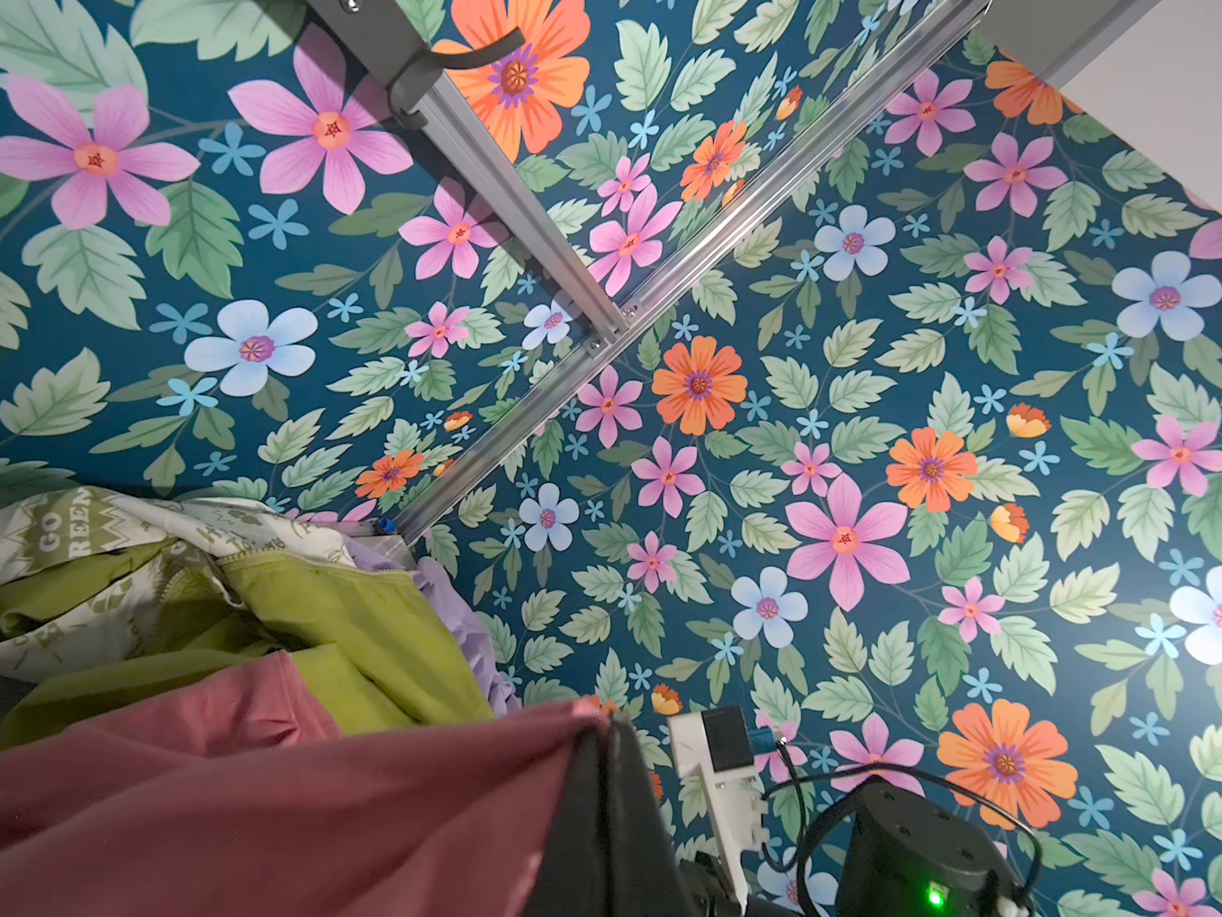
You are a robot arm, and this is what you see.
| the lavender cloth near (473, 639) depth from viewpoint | 59.8 cm |
